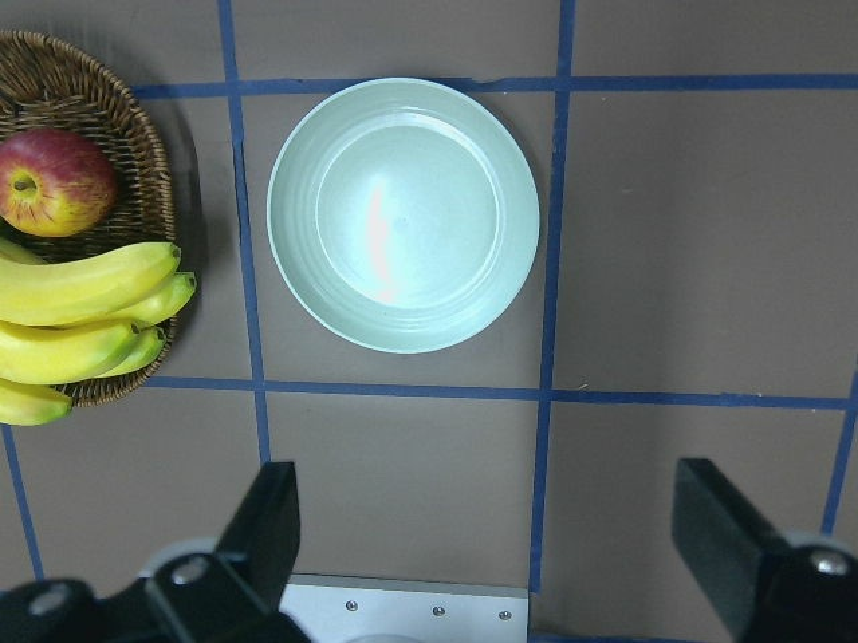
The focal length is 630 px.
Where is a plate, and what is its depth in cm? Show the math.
Position in the image: (404, 204)
Edges: (402, 78), (402, 352)
Size in the image = 352 - 78 = 274 px
True size ≈ 19.9 cm
Distance = focal length * true size / size in the image = 630 * 19.9 / 274 = 45.8 cm
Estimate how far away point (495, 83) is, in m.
0.443
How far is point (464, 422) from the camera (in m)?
0.522
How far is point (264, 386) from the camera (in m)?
0.530
